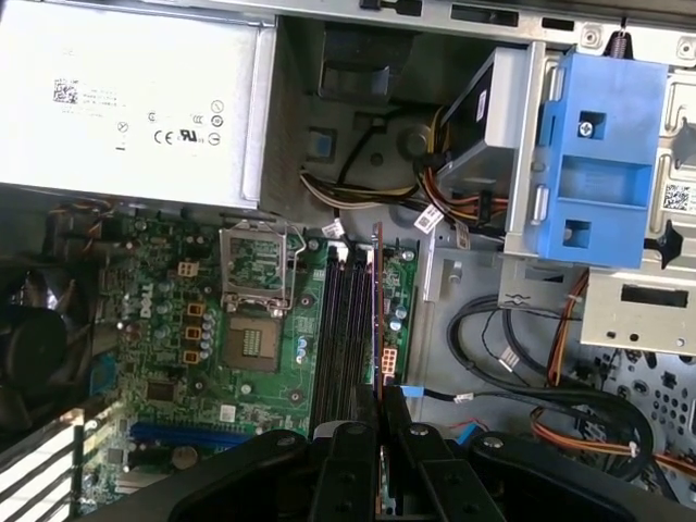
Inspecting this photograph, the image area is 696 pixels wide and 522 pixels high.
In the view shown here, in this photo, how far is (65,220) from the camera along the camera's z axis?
26.8cm

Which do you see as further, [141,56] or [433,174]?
[433,174]

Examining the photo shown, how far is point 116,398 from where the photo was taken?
334mm

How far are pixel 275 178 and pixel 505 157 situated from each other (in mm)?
109

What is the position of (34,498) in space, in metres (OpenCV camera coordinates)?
(-0.216, 0.160, 0.293)

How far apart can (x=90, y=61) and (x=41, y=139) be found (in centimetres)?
3.9

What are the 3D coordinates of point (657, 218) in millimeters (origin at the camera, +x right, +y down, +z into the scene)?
(131, -20, 181)

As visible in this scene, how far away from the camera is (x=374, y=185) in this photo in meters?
0.332

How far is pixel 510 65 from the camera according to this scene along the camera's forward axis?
17.7 cm

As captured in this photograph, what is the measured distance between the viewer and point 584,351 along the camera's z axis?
34.0cm

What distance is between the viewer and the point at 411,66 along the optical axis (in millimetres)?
234

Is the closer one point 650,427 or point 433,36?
point 433,36

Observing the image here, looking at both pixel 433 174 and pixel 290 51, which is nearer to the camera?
pixel 290 51

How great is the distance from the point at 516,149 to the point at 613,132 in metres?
0.037

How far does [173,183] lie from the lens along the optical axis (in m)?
0.182

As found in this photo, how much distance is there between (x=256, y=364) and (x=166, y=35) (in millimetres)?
229

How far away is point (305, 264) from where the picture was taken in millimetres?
324

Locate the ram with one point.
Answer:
[380,306]
